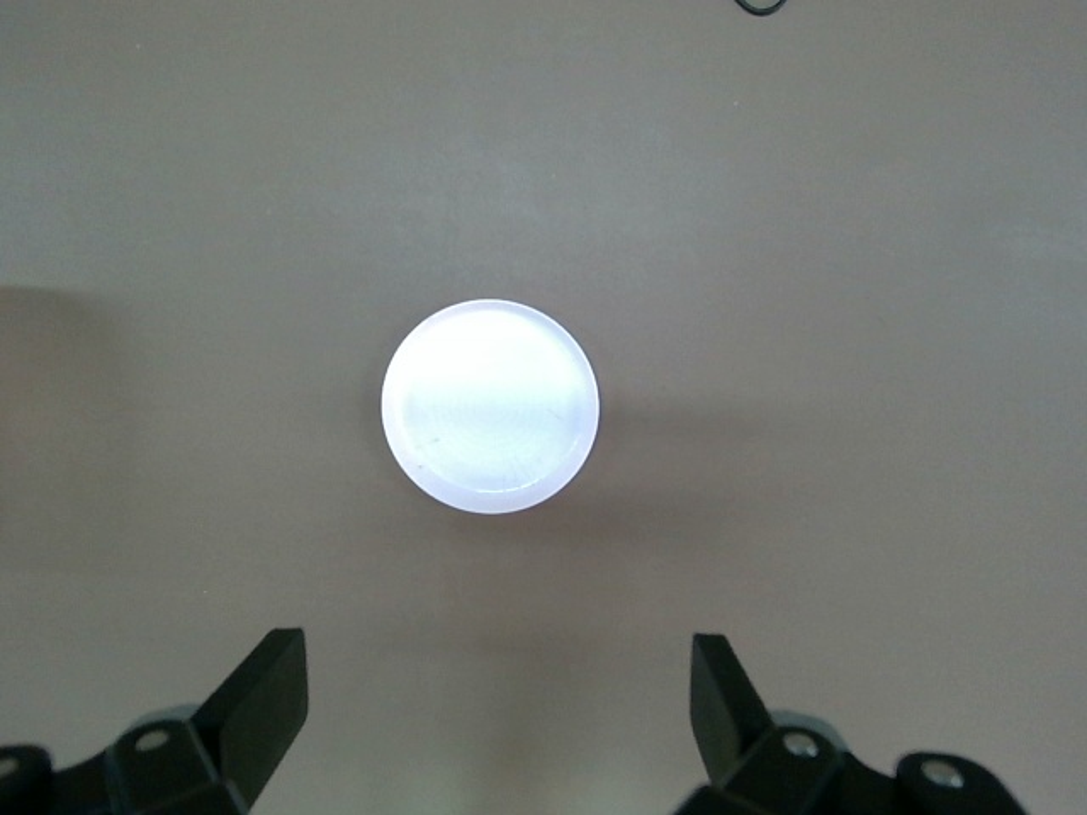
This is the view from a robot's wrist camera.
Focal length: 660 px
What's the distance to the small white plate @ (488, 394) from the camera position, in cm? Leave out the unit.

56.4

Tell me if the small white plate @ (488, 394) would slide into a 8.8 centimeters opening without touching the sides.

No

